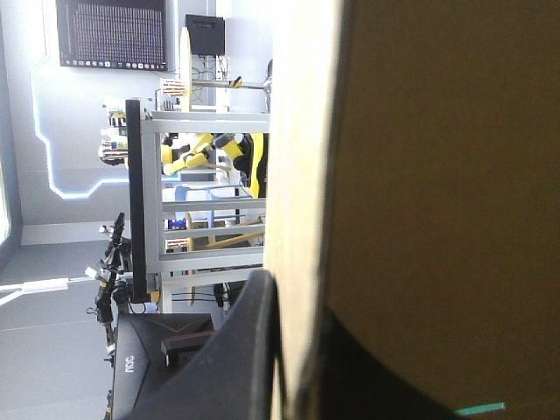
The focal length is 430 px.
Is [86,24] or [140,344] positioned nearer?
[140,344]

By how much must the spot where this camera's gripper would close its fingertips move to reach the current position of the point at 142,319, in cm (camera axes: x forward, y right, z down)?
(222.8, -72.7, 67.6)

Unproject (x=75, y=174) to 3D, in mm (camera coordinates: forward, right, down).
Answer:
(5043, -2325, -164)

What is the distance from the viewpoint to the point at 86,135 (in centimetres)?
498.2

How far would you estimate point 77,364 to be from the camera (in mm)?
3430

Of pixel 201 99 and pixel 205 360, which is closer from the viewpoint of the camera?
pixel 205 360

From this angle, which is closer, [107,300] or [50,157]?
[107,300]

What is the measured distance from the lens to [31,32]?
4.640 meters

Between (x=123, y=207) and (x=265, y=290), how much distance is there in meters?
5.447

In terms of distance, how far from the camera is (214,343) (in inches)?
3.17

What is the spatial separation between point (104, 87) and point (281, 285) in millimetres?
5325

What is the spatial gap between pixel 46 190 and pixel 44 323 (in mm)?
1765

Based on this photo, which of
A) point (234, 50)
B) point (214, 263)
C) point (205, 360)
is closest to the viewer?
point (205, 360)

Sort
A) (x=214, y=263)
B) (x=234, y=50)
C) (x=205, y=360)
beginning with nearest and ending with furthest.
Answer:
(x=205, y=360) < (x=214, y=263) < (x=234, y=50)

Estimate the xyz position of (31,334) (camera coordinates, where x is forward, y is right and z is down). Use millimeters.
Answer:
(3723, -2090, 1244)

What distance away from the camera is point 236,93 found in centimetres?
417.9

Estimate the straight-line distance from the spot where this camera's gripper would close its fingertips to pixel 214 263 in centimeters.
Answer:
191.4

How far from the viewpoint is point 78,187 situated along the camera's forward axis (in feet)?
16.675

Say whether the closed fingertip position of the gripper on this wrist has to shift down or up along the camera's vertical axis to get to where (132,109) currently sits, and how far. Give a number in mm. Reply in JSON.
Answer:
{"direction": "up", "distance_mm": 329}

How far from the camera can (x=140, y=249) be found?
1.821 m

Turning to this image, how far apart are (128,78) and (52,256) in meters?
2.141

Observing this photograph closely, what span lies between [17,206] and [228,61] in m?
2.907

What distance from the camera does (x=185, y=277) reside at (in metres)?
2.180

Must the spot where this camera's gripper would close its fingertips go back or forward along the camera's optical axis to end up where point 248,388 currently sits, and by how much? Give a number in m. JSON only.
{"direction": "back", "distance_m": 0.055}

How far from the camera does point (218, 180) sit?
407.0 centimetres

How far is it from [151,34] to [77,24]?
2.533ft

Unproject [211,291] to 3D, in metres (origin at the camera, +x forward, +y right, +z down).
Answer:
(3.725, -0.563, 0.888)
